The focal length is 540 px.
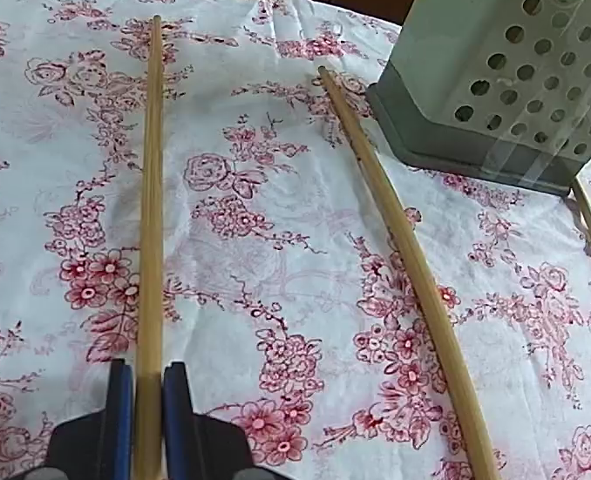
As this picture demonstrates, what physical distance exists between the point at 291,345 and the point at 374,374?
0.026 meters

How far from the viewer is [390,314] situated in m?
0.167

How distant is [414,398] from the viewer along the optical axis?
0.491 feet

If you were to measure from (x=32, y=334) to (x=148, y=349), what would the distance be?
0.029 metres

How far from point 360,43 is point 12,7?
0.615 feet

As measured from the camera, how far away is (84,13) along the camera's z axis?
22.2cm

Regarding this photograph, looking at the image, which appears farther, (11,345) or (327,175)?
(327,175)

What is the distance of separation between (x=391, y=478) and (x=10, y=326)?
0.106 metres

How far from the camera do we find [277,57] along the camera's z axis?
0.248m

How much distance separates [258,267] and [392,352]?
0.158 ft

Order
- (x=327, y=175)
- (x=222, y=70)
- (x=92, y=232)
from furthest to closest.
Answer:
(x=222, y=70), (x=327, y=175), (x=92, y=232)

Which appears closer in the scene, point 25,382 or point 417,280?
point 25,382

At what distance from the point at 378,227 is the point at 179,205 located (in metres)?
0.072

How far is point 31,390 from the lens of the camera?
0.358 ft

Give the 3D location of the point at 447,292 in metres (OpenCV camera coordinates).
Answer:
(0.055, 0.018, 0.184)

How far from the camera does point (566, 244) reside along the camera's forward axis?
0.240 metres

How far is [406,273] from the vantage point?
0.595 feet

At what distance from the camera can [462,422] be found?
150mm

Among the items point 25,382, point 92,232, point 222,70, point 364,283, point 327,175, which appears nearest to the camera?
point 25,382

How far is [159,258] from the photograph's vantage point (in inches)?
5.71

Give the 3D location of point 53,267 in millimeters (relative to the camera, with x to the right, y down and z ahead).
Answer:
(-64, 7, 132)

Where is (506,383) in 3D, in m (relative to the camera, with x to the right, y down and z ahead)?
(0.074, 0.046, 0.168)

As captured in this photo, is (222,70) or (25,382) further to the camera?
(222,70)
